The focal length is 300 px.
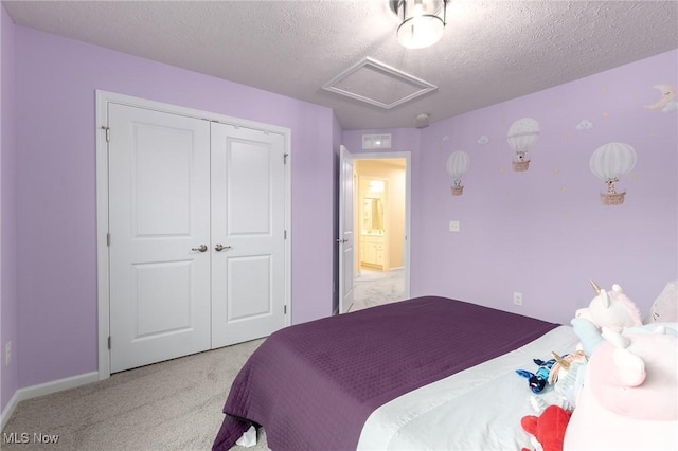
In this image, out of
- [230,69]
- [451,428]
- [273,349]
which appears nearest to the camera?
[451,428]

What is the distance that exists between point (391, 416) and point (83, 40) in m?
2.89

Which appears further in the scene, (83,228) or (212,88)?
(212,88)

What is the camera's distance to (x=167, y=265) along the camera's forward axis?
2.42 meters

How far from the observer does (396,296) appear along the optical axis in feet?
15.1

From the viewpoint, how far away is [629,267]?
2346 mm

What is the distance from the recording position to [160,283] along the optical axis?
94.3 inches

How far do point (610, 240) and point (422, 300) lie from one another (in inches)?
67.3

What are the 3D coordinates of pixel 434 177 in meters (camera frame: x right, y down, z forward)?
(1.21, -0.61, 3.77)

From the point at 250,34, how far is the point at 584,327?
230 cm

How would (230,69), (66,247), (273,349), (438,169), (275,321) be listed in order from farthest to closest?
(438,169) > (275,321) > (230,69) > (66,247) > (273,349)

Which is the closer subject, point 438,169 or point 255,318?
point 255,318

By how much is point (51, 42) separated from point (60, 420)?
2350 millimetres

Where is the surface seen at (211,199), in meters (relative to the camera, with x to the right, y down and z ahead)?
(-1.10, -0.22, 2.59)

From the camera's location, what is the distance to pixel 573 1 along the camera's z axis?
5.42ft

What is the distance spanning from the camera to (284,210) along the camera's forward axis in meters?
2.99

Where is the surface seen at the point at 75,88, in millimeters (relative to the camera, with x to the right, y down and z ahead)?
(-1805, -940, 2055)

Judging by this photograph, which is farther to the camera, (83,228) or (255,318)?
(255,318)

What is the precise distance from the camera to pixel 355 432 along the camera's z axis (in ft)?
2.86

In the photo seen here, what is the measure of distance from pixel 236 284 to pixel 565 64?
10.7 feet

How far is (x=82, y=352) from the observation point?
209cm

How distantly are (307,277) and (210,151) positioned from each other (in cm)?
153

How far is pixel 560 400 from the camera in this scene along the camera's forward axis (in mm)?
873
